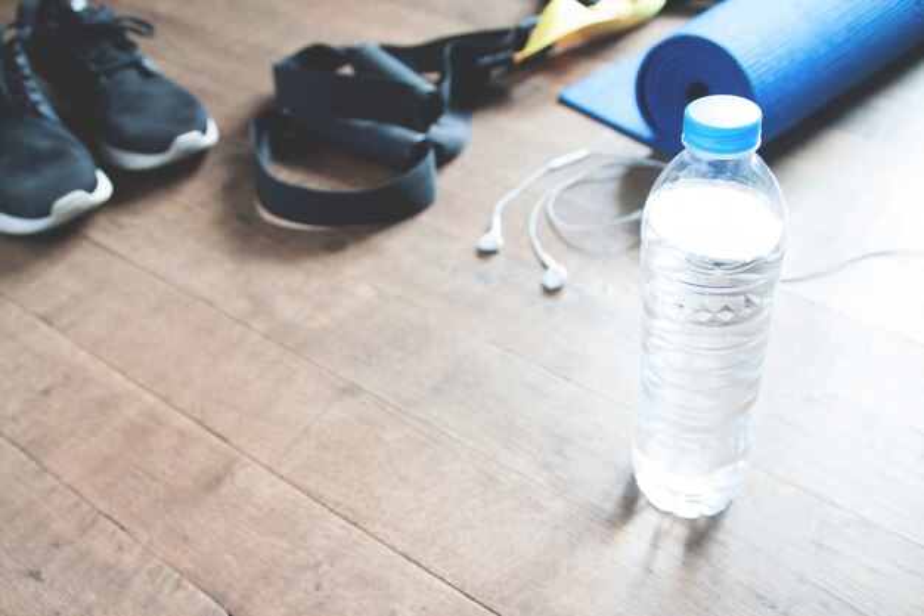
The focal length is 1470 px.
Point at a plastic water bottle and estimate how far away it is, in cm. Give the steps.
Pixel: (706, 309)
Endpoints: (685, 516), (726, 96)
Size in the image = sqrt((726 - 685)**2 + (516 - 96)**2) = 422 px
Real size ~ 22.0 cm
Distance from the camera = focal length * real size / size in the image = 1470 * 22.0 / 422 = 76.6 cm
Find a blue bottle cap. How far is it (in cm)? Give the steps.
Pixel: (722, 124)
Endpoints: (684, 126), (759, 124)
Size in the image = sqrt((759 - 684)**2 + (126 - 124)**2) = 75 px
Real size ~ 3.6 cm
Distance from the camera = focal length * real size / size in the image = 1470 * 3.6 / 75 = 70.6 cm
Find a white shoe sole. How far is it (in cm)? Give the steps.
Pixel: (166, 157)
Endpoints: (107, 161), (217, 138)
Size in the image = sqrt((217 - 107)**2 + (161 - 138)**2) = 112 px
Real size ~ 8.0 cm
Distance from the camera = focal length * real size / size in the image = 1470 * 8.0 / 112 = 105.0 cm
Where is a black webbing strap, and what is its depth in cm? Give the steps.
Pixel: (377, 120)
Endpoints: (256, 185), (533, 25)
Size in the image = sqrt((533 - 256)**2 + (185 - 25)**2) = 320 px
Real size ~ 22.7 cm
Distance from the camera = focal length * real size / size in the image = 1470 * 22.7 / 320 = 104.3 cm
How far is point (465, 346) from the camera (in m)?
0.896
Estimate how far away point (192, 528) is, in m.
0.815
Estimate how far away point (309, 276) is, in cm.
95.1
